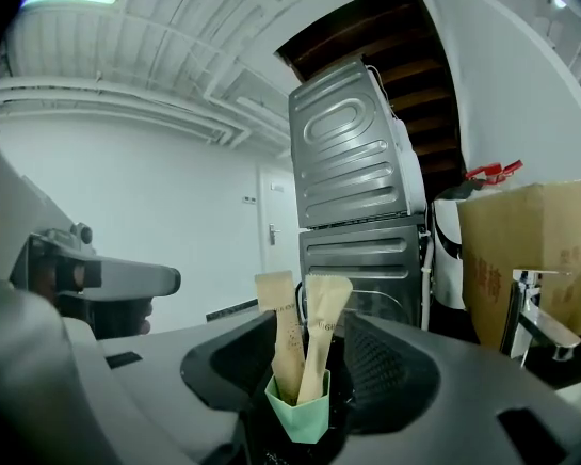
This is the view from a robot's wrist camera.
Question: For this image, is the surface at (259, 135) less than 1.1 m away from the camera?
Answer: nope

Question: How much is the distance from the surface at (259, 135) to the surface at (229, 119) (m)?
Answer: 0.64 m

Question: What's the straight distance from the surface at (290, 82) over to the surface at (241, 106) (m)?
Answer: 0.59 m

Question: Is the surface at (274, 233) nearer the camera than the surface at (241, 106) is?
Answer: nope

